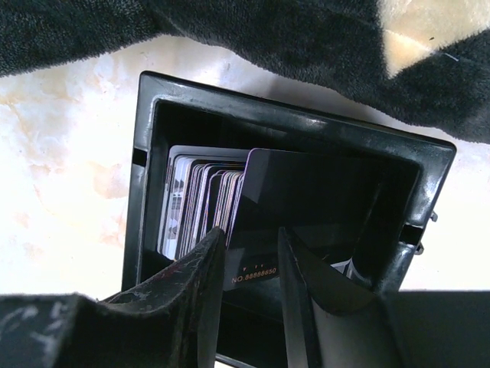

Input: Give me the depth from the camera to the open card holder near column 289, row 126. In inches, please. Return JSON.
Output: {"value_in": 5.1}
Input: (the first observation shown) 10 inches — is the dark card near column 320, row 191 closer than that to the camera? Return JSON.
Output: {"value": true}
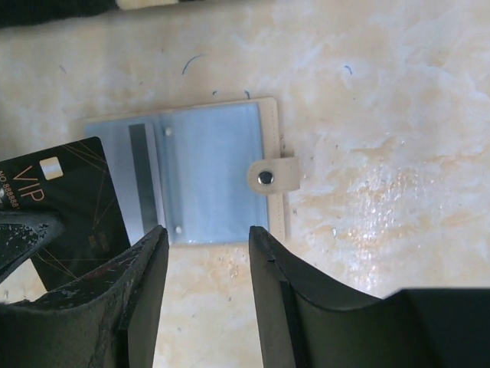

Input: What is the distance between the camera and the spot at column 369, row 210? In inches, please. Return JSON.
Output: {"value_in": 9.1}
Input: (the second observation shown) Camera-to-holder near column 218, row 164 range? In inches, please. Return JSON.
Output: {"value_in": 9.4}
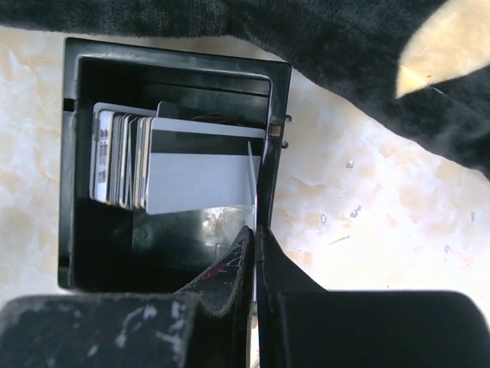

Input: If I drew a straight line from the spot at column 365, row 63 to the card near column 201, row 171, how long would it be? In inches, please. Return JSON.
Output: {"value_in": 4.3}
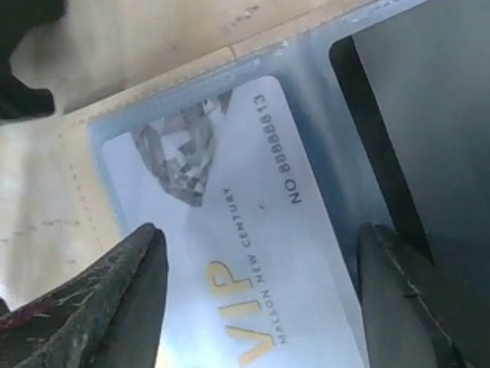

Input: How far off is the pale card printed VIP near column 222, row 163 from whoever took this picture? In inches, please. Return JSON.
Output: {"value_in": 6.1}
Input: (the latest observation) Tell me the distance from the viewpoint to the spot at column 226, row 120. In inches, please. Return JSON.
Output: {"value_in": 5.9}
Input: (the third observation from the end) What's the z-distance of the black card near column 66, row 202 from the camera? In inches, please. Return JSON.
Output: {"value_in": 6.7}
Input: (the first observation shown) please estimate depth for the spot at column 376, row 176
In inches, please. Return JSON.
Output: {"value_in": 6.5}
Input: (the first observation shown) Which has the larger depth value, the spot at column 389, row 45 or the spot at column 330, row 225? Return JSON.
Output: {"value": "spot at column 330, row 225"}
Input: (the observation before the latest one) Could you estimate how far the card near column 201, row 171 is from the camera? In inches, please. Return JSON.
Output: {"value_in": 7.6}
